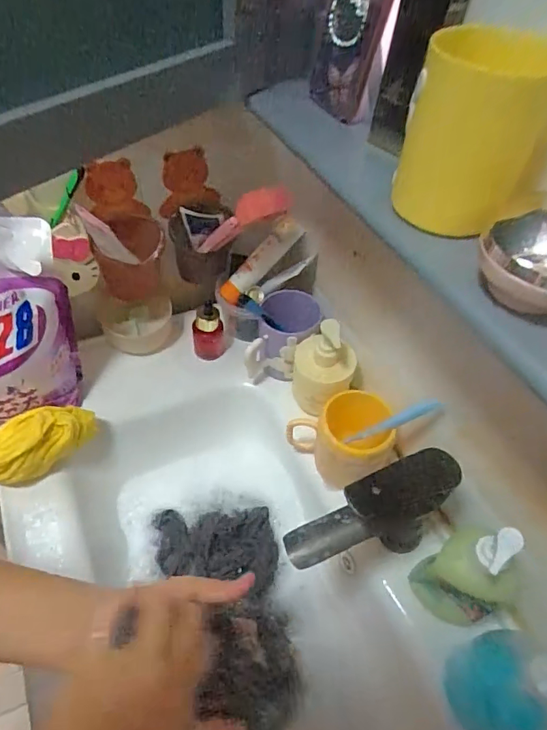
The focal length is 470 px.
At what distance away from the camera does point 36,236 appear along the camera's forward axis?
516 mm

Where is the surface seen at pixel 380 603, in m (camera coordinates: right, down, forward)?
(0.124, 0.279, 0.537)

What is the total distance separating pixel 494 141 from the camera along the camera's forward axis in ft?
1.061

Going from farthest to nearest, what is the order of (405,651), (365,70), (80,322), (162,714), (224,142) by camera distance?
(80,322) → (224,142) → (405,651) → (365,70) → (162,714)

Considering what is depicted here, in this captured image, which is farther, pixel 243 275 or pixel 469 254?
pixel 243 275

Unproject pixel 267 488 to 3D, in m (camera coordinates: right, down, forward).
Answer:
(-0.009, 0.180, 0.676)

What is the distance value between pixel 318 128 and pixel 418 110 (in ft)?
0.558

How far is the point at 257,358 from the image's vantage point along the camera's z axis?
2.119ft

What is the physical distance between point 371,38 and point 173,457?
21.77 inches

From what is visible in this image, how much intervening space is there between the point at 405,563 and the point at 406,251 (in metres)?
0.373

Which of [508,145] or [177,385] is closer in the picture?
[508,145]

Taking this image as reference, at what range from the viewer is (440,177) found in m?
0.360

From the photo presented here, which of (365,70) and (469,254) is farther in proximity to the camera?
(365,70)

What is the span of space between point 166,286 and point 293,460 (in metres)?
0.332

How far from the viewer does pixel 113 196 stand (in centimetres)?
64.9

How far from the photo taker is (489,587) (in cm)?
41.7

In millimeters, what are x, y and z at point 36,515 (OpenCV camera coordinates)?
(-297, 189, 573)

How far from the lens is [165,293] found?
2.420 feet

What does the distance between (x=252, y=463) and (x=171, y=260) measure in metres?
0.327

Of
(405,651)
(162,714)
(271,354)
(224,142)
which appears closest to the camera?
(162,714)

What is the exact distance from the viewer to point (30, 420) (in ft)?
1.808

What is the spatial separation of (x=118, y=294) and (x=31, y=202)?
17.5 cm

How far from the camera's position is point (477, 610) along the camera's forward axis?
45.9cm
